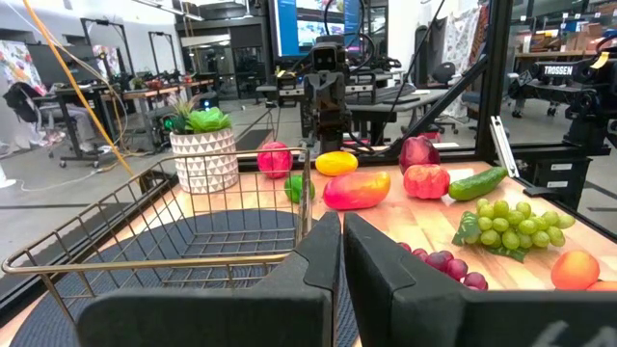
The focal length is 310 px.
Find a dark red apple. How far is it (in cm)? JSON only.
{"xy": [418, 152], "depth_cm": 60.6}
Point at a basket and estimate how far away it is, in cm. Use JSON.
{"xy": [204, 241], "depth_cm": 46.6}
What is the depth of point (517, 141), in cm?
365.4
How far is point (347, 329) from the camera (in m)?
0.293
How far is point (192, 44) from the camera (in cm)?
525.3
